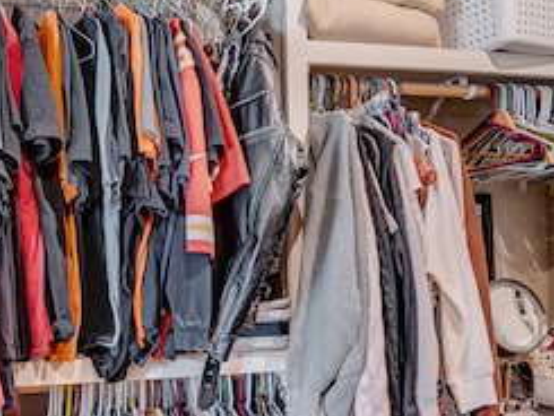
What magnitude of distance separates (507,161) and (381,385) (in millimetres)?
974

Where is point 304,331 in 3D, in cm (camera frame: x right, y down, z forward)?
(5, 28, 152)

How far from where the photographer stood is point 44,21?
141 centimetres

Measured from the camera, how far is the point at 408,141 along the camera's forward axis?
175 centimetres

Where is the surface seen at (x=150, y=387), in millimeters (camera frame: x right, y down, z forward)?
(-327, 464, 1646)

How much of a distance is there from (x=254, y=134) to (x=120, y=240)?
382 millimetres

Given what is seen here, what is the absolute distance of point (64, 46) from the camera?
1377mm

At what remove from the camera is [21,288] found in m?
1.26

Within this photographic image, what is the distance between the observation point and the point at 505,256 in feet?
8.49

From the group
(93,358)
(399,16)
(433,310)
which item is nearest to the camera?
(93,358)

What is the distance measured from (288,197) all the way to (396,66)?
2.32 ft

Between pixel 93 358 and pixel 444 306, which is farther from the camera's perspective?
pixel 444 306

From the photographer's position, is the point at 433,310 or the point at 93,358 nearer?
the point at 93,358

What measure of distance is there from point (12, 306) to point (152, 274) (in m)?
0.31

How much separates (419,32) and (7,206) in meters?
1.30

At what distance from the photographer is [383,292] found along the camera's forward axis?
1560 mm

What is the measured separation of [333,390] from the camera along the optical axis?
1459 millimetres

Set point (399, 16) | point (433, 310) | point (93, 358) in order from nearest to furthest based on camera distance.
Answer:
point (93, 358)
point (433, 310)
point (399, 16)

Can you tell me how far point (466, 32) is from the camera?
2.15 meters

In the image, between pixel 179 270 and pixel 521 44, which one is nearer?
pixel 179 270

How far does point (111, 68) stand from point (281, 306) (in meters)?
0.67

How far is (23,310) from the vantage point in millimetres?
1258

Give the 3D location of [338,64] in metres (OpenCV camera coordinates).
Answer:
(0.14, -0.37, 1.90)
